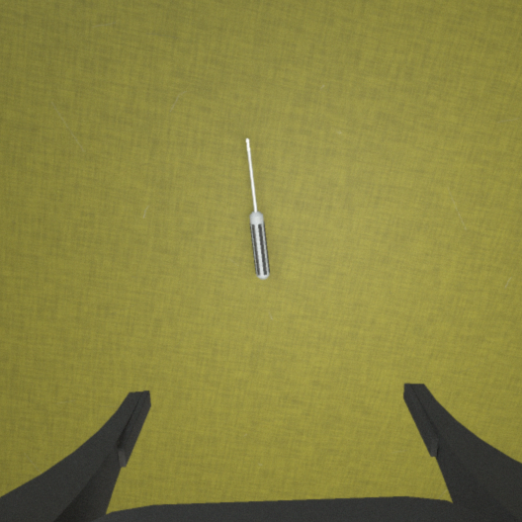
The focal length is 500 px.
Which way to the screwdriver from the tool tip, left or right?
left
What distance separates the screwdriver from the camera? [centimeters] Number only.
43
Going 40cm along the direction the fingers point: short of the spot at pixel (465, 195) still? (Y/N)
N
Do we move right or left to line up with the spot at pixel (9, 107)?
left
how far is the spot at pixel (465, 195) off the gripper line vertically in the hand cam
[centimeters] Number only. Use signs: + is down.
-1
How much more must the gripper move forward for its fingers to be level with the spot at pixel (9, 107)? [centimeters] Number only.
30
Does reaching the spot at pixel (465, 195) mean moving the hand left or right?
right
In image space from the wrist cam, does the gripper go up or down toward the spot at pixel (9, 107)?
up
